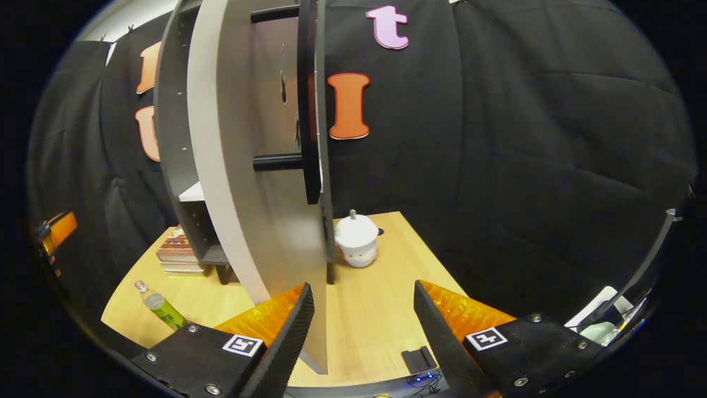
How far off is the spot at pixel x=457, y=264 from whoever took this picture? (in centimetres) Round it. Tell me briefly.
119 cm.
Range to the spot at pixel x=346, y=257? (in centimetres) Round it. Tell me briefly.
About 69 cm.
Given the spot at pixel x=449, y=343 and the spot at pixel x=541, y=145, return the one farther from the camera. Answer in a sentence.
The spot at pixel x=541, y=145 sits farther back.
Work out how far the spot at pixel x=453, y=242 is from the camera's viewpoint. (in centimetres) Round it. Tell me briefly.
Around 122 cm.
